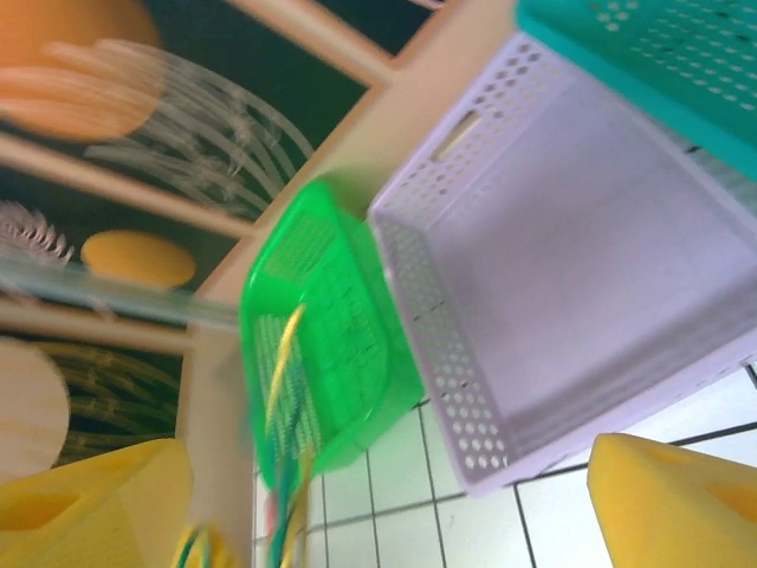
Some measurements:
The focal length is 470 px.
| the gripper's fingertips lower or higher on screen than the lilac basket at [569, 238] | lower |
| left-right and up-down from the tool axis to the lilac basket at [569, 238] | 170 mm to the right, 75 mm down |
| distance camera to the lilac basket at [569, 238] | 423 mm |
